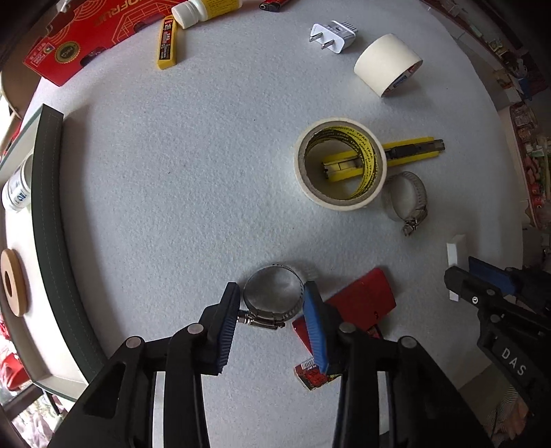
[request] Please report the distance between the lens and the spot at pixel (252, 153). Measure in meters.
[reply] 0.123 m
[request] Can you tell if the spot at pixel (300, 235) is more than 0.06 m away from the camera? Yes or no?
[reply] yes
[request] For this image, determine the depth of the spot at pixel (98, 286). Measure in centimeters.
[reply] 11.7 cm
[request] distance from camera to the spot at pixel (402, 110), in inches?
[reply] 5.0 in
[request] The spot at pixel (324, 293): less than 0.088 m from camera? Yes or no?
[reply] no
